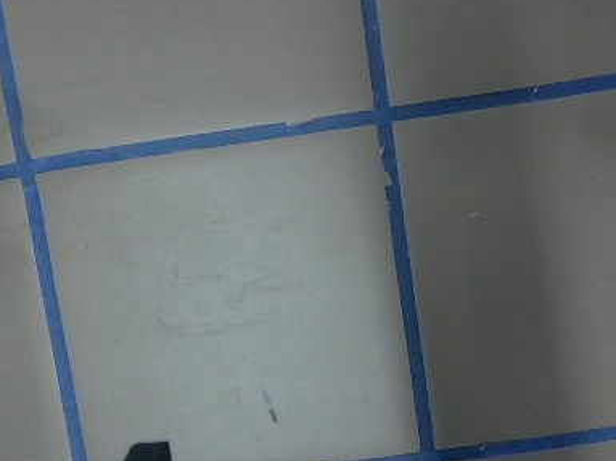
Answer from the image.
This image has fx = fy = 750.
**I want to know how far the point at <353, 7> is from the camera.
A. 0.242m B. 0.477m C. 0.940m D. 1.853m**
B

**Determine the distance from the point at <155, 24> to the point at <353, 7>.
A. 0.248m B. 0.130m**
B

**Straight-line distance, the point at <158, 209> to the point at <29, 185>?
A. 0.087m B. 0.125m C. 0.043m D. 0.061m**
A

**Judge whether the point at <258, 407> lies more than 1m away from the camera.
A. No B. Yes**
A

**Work out how far the point at <528, 29> is from the camera's viewpoint.
A. 0.474m B. 0.252m**
A

**How far back from the lens is the point at <29, 185>?
A. 0.507m B. 0.256m**
A

**Find the distance between the point at <0, 381> and the camera.
A. 1.095m B. 0.531m C. 4.653m D. 2.258m**
B

**Compute the depth of the point at <158, 209> in camera coordinates.
A. 0.070m B. 0.506m C. 0.135m D. 0.261m**
B

